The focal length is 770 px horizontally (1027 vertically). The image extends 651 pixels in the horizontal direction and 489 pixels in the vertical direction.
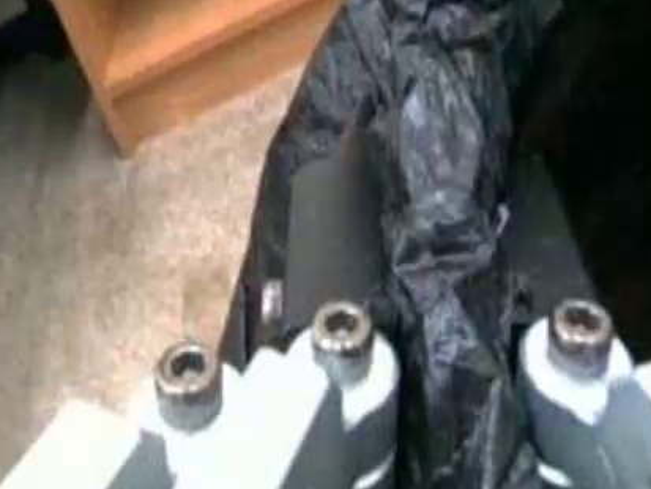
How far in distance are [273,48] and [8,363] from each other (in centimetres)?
34.6

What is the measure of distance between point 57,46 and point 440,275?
105.7 cm

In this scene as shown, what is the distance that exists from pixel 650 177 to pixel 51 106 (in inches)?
34.77

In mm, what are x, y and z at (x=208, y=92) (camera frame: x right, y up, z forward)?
(-125, 124, 826)

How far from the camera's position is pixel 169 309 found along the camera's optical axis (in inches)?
26.36

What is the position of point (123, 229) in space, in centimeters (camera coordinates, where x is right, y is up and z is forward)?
(-19.7, 1.2, 76.0)

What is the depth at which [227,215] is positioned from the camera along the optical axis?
0.720 metres

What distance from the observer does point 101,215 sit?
787mm

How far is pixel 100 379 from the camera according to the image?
2.123ft

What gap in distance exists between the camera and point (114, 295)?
2.314 feet

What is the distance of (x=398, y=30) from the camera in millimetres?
115

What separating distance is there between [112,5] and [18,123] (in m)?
0.191

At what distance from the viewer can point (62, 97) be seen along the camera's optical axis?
0.971 metres

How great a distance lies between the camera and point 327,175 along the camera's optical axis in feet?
0.374
